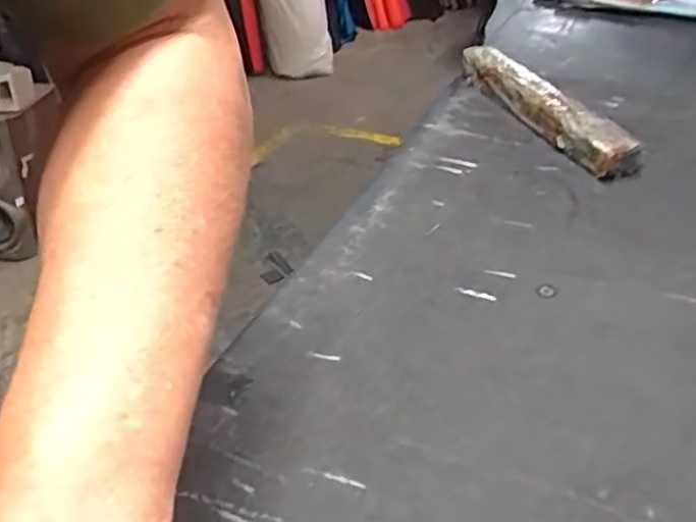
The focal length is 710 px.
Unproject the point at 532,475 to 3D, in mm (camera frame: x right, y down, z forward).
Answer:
(91, 106, 352)

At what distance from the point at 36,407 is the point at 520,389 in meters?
0.28

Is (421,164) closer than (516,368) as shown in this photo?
No

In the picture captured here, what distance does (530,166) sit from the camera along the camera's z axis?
645 millimetres

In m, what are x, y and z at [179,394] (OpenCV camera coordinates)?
(-0.052, 0.041, 0.222)

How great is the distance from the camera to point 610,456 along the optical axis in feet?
1.18

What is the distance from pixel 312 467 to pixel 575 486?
0.417ft

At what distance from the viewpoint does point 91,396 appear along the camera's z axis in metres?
0.21

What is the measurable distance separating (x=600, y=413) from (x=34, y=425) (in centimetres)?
29.6

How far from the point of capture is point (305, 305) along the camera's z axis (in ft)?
1.47

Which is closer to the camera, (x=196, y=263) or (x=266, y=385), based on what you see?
(x=196, y=263)

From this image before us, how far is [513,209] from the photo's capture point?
0.58m

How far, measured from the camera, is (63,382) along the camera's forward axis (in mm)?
208

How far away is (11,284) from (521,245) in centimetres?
183.0

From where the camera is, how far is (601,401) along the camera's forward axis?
39.6 centimetres

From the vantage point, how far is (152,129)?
0.860ft

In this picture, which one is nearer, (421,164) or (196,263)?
(196,263)

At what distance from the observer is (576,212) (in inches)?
22.41

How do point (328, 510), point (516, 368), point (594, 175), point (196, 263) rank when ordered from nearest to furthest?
point (196, 263) → point (328, 510) → point (516, 368) → point (594, 175)

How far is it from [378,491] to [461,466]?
0.139 ft

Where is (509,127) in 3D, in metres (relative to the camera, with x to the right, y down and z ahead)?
(0.163, -0.134, 0.721)

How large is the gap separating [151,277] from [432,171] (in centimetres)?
42.3

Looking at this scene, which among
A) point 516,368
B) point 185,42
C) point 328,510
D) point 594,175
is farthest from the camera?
point 594,175
